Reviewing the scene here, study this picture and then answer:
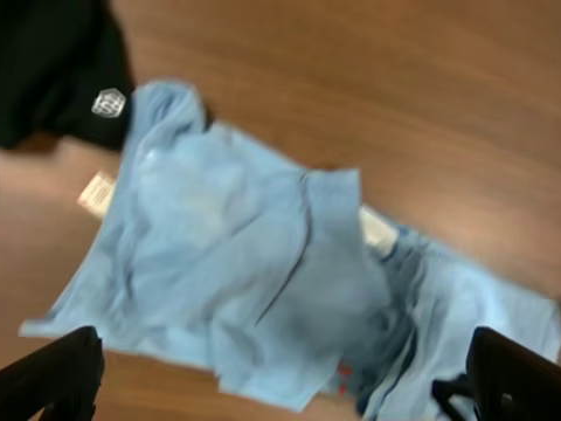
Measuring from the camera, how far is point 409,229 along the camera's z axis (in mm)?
350

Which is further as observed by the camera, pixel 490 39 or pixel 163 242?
pixel 490 39

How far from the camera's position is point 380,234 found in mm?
343

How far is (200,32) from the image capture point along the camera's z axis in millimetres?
297

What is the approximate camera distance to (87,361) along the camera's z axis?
0.089 metres

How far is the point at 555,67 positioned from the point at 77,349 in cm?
46.9

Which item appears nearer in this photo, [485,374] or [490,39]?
[485,374]

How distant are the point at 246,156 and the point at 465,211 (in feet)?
0.726

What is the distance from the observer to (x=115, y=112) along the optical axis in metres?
0.272

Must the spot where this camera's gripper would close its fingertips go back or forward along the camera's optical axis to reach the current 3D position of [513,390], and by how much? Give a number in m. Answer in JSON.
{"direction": "back", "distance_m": 0.019}

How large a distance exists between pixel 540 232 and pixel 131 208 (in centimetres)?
40.0

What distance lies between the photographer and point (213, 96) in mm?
304

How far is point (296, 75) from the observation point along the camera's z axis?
0.317 m

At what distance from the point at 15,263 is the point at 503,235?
43.5 cm

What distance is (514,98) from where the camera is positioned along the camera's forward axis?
36.7cm

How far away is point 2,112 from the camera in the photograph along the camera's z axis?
237 millimetres

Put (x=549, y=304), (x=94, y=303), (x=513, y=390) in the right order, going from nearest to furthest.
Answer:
(x=513, y=390) < (x=94, y=303) < (x=549, y=304)

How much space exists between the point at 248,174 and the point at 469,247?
0.231 metres

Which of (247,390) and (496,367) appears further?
(247,390)

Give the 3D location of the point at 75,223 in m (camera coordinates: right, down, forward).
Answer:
(-0.156, 0.010, 0.290)

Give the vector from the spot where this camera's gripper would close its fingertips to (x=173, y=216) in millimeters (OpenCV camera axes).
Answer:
(-85, -29, 204)

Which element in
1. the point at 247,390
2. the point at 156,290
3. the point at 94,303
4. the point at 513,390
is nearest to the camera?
the point at 513,390

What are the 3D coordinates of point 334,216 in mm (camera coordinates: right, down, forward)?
(47, 6, 326)

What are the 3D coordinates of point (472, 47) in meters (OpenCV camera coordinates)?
(0.181, -0.154, 0.351)

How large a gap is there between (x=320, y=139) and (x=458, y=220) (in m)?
0.161

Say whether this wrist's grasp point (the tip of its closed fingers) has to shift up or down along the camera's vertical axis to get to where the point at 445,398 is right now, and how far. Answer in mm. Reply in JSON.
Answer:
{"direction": "down", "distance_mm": 101}

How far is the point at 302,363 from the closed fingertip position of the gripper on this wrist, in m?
0.260
